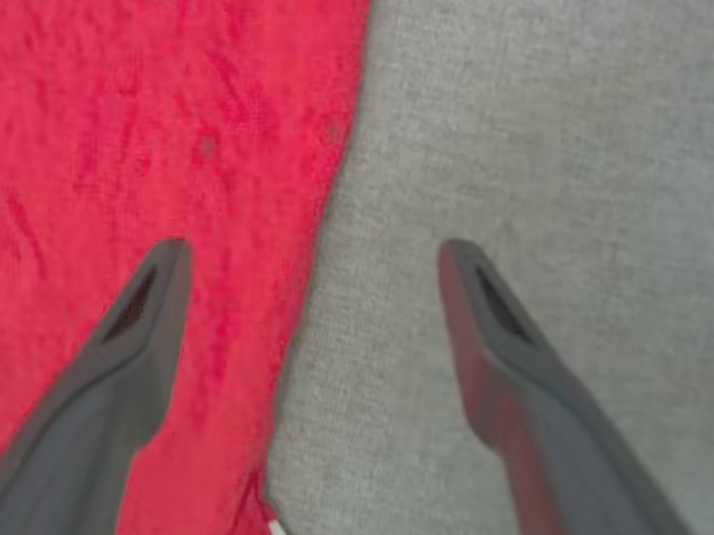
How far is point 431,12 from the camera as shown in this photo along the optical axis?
19.1 centimetres

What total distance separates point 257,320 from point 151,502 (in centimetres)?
7.0

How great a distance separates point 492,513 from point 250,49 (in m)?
0.163

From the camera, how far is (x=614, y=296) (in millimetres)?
193

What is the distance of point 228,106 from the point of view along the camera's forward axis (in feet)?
0.636

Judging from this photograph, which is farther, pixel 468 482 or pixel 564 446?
pixel 468 482

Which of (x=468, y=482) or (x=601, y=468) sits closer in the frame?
(x=601, y=468)

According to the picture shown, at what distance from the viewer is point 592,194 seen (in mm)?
191

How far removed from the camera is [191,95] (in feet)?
0.637

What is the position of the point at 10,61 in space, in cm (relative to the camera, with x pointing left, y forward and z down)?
(11.6, 19.7, -6.9)

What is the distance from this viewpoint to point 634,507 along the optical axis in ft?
0.224

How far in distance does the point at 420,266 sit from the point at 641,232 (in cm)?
6.6

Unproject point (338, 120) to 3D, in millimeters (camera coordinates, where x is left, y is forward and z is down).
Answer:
(6, 192, -46)

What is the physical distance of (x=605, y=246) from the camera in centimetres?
19.2

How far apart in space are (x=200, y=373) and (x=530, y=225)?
0.112 m

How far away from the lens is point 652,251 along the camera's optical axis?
0.629 feet

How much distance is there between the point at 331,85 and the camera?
0.192m

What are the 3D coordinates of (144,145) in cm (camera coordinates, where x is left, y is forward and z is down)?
(6.9, 19.6, -4.0)

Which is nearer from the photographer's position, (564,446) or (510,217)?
(564,446)

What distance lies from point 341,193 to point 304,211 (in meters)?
0.013
